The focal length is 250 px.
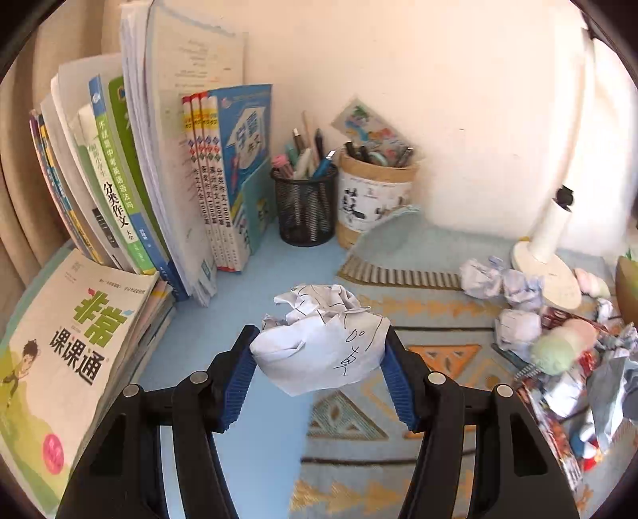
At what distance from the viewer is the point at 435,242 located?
319 mm

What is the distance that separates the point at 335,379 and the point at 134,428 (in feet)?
0.25

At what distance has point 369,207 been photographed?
26.2 centimetres

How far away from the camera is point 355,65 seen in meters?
0.23

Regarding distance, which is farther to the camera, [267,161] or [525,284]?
[267,161]

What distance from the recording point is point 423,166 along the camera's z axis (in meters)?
0.31

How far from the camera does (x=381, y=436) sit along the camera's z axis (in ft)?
0.47

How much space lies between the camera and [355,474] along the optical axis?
0.12 m

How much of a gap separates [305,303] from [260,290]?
0.569 ft

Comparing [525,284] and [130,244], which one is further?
[525,284]

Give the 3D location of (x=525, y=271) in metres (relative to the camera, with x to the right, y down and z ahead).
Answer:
(0.293, 0.006, 0.251)

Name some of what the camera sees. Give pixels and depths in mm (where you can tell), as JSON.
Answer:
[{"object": "flat workbook", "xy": [76, 339]}, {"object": "blue desk", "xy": [255, 459], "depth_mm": 131}, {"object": "tan pen holder", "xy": [375, 200], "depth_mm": 255}, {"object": "mesh pen cup", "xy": [305, 208]}]

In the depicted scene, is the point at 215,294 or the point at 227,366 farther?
the point at 215,294

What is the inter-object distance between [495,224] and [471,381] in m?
0.30

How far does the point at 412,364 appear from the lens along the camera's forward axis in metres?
0.08

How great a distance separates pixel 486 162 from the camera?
0.912ft

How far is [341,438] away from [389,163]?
10.56 inches

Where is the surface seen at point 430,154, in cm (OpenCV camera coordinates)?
(16.0, -15.8, 29.2)
